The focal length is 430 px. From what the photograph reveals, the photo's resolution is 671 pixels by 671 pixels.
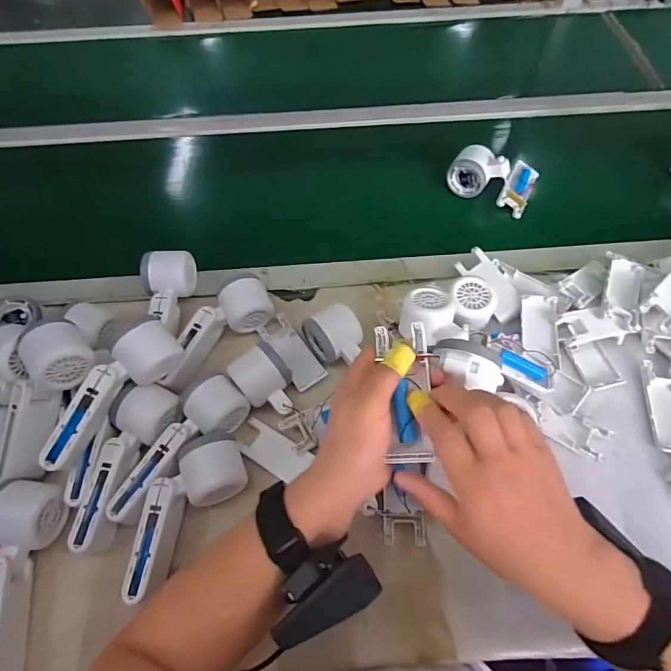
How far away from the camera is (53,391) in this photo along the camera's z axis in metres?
0.434

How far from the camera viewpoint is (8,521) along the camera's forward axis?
0.402 m

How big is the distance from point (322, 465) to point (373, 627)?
7.87 inches

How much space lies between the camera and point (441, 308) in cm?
46.6

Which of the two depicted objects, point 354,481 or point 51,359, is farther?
point 51,359

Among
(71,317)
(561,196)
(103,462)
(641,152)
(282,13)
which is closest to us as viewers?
(103,462)

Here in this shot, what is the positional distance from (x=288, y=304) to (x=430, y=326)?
0.188 m

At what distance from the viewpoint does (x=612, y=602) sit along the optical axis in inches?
9.84

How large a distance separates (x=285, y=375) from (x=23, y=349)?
25.5 cm

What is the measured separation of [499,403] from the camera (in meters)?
0.285

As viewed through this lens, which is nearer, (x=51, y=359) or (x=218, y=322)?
(x=51, y=359)

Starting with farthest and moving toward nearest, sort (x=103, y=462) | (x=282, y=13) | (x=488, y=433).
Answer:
(x=282, y=13), (x=103, y=462), (x=488, y=433)

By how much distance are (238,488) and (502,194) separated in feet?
1.736

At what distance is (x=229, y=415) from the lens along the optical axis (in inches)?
17.77

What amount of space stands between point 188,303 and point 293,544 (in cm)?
35.8

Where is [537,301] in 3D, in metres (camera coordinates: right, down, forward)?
(0.238, -0.040, 0.504)

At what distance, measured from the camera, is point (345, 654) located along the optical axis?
0.389 meters

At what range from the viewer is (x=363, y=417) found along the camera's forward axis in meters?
0.297

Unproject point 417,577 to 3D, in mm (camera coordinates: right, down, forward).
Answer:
(77, 227, 401)

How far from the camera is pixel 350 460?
0.295 meters

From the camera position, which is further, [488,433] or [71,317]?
[71,317]

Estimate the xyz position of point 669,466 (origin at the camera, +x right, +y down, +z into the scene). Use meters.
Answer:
(0.342, 0.134, 0.438)

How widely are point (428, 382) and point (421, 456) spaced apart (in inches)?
2.21
